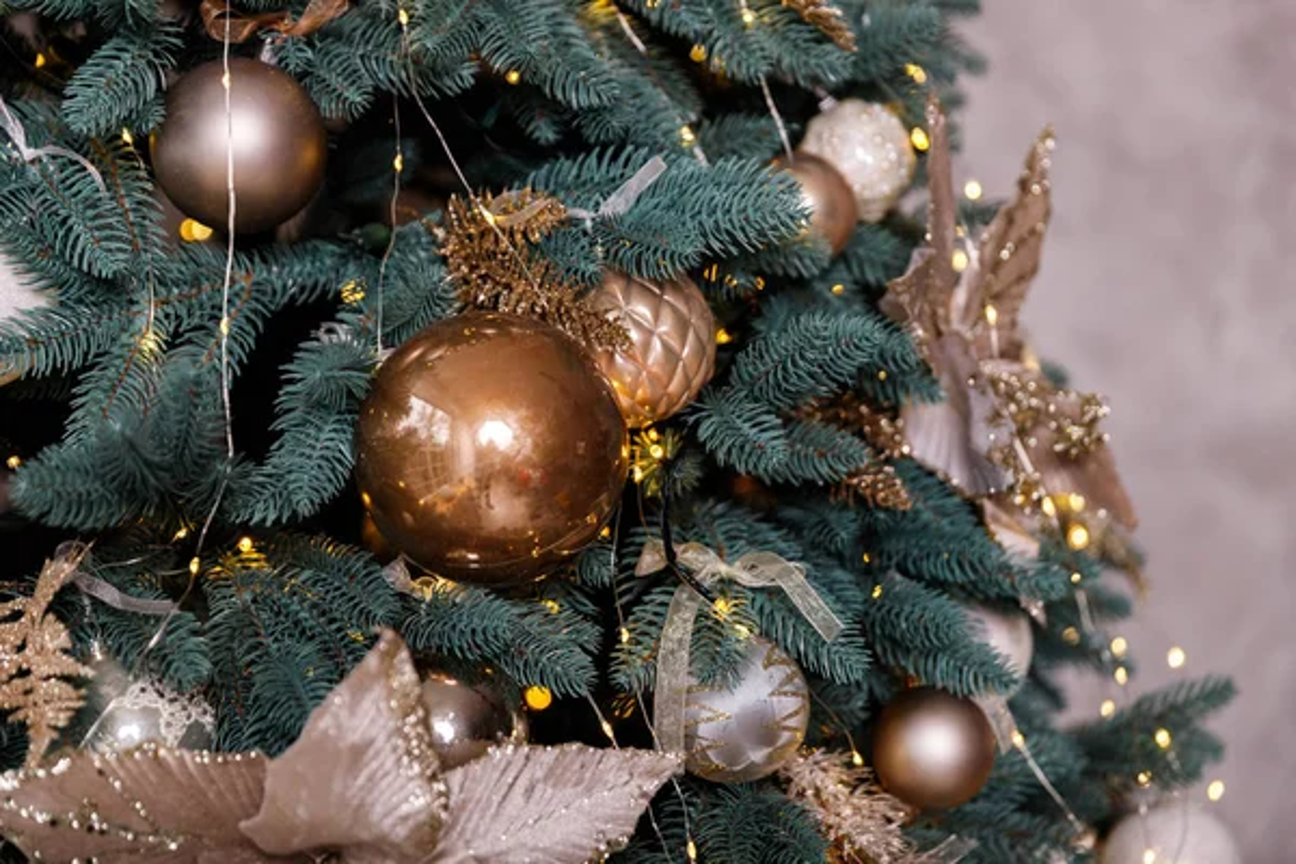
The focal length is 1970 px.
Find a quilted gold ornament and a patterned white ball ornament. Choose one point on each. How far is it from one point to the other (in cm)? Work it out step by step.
Quilted gold ornament: pixel (657, 344), depth ≈ 91.4 cm
Patterned white ball ornament: pixel (748, 718), depth ≈ 91.7 cm
Offset in the image plane ≈ 17.9 cm
Depth offset = 91.7 − 91.4 = 0.3 cm
Distance = √(offset in the image plane² + depth offset²) = √(17.9² + 0.3²) = 17.9 cm
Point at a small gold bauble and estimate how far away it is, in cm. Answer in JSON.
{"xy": [491, 448], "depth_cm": 82.7}
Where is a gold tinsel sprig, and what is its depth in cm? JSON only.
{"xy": [519, 266], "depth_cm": 90.9}
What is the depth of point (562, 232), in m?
0.926
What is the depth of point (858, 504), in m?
1.061
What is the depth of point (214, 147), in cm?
87.3
